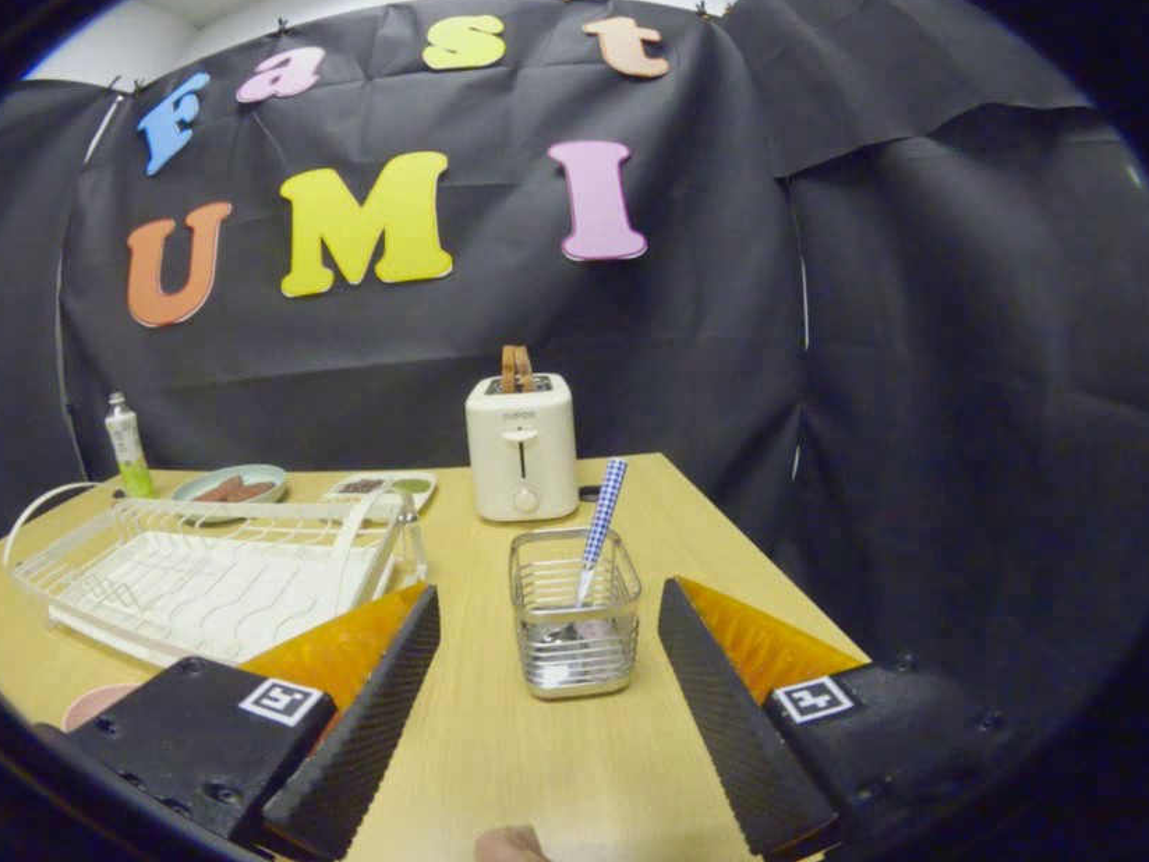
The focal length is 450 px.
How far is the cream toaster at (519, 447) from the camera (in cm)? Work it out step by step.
Actual span ≈ 11.9 cm
Opposite edges: (469, 451), (575, 444)
Span in pixels = sqrt((575 - 469)^2 + (451 - 444)^2) = 106 px
Depth = focal length * actual span / span in pixels = 450 * 11.9 / 106 = 50.5 cm
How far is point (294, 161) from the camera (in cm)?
67.4
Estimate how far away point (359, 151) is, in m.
0.696
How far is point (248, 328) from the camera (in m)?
0.737
